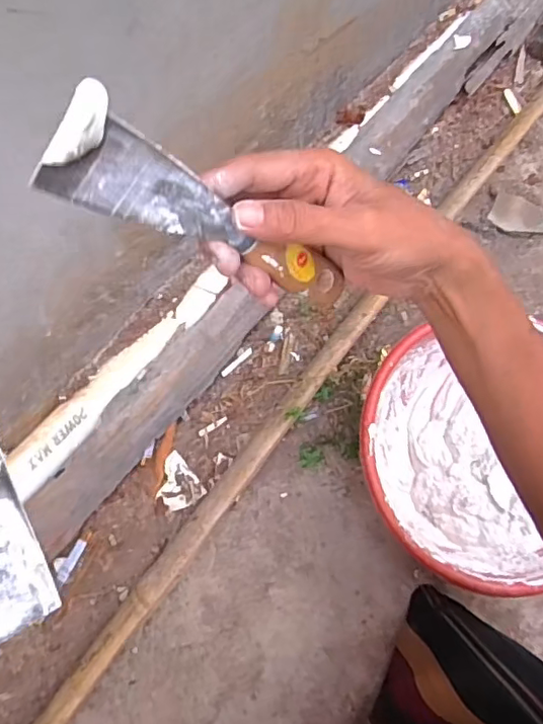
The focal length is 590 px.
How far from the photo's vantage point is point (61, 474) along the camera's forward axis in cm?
59.5

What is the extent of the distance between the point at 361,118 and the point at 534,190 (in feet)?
0.81

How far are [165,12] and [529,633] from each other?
64.8 cm

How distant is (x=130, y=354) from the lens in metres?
0.62

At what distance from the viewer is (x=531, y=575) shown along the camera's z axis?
0.53 metres

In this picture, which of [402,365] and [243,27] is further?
[402,365]

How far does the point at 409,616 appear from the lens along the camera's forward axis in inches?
23.08

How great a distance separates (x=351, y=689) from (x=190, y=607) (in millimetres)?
174

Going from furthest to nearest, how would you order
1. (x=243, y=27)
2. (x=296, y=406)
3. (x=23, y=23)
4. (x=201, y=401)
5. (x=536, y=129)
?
(x=536, y=129)
(x=201, y=401)
(x=296, y=406)
(x=243, y=27)
(x=23, y=23)

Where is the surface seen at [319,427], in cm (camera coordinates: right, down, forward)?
(5.4, 7.0, 64.7)

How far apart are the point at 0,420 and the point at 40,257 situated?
187 mm

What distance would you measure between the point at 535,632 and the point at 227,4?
64.3 cm

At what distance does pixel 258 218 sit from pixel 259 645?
484 mm

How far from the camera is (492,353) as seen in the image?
31.8 cm

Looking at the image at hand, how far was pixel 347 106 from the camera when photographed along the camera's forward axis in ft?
2.22

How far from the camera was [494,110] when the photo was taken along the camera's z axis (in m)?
0.73

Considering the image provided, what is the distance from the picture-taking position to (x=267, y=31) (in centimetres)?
45.4

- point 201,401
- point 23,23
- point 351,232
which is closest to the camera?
point 351,232

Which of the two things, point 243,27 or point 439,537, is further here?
point 439,537

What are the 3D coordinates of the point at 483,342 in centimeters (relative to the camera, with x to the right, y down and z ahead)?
(11.7, -1.1, 31.6)

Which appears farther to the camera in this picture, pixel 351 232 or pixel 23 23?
pixel 23 23

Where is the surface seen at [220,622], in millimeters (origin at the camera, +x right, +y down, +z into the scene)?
(-48, 254, 612)

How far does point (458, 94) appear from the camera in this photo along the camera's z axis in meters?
0.73
